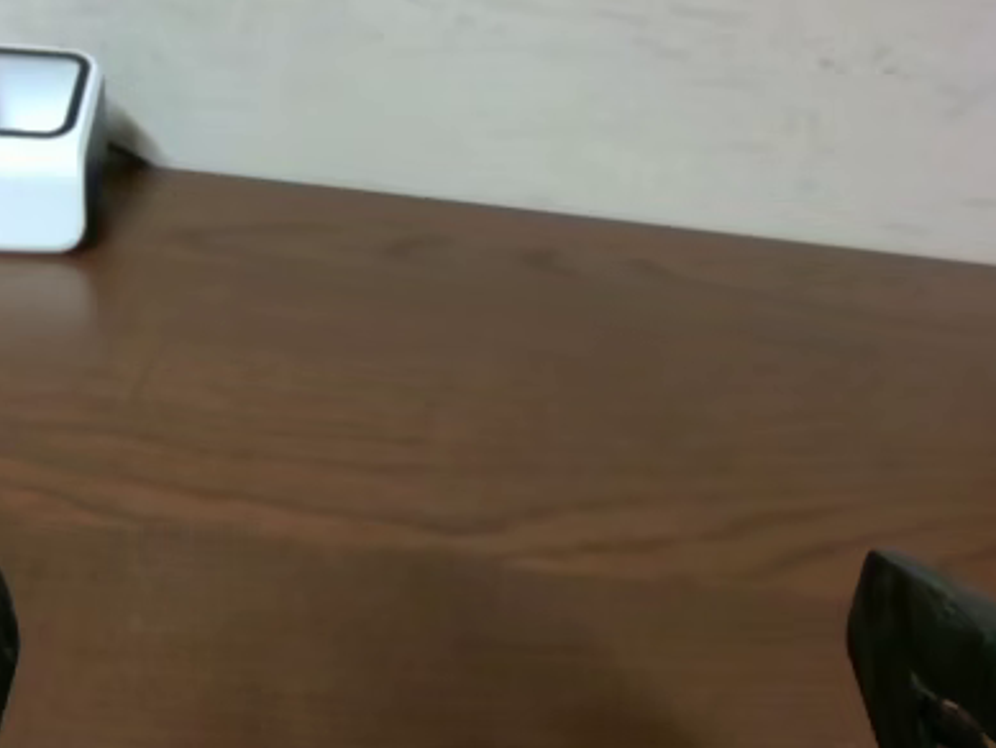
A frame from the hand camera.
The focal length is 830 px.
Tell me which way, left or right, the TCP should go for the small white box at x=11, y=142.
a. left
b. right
a
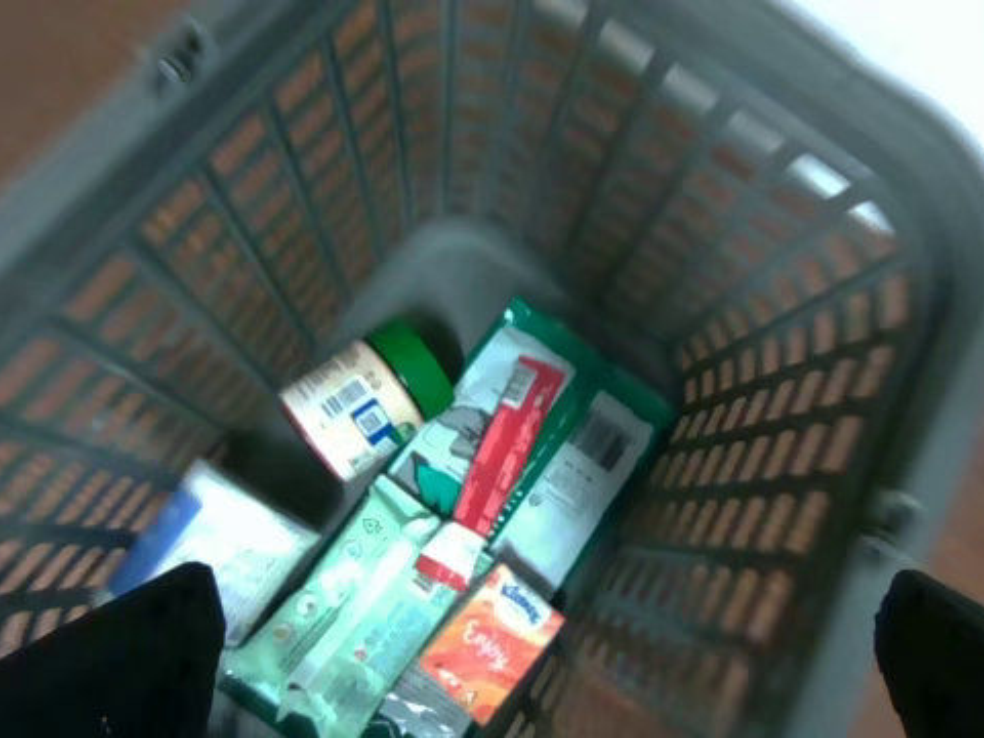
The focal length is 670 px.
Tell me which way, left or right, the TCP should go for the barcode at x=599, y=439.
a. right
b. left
a
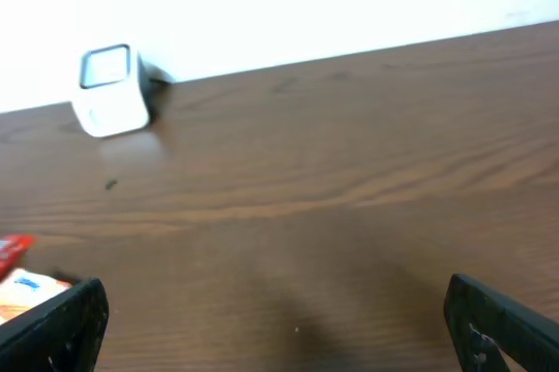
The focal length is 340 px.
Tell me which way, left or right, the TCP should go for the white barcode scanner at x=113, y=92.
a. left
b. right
a
